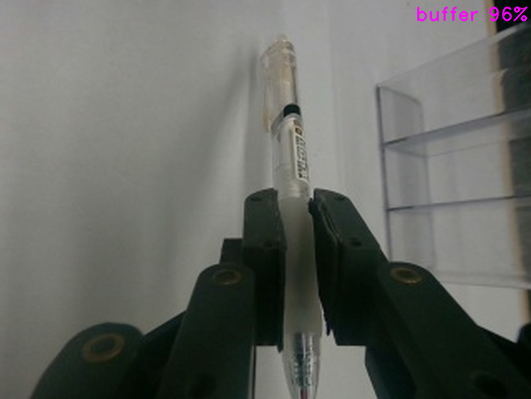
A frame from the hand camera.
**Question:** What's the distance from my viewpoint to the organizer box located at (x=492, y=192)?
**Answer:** 0.177m

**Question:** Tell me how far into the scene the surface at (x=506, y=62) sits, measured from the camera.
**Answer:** 0.174m

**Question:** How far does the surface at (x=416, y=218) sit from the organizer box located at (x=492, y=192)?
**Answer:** 0.041m

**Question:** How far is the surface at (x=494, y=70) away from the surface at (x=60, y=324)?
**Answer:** 0.216m

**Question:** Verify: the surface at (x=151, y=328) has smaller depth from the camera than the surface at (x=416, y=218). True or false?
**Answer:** True

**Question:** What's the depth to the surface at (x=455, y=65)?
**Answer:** 0.195m

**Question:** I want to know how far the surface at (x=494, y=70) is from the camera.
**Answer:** 0.179m

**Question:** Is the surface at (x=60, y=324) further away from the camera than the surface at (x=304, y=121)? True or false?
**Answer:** False

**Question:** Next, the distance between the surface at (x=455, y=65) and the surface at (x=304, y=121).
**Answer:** 0.089m

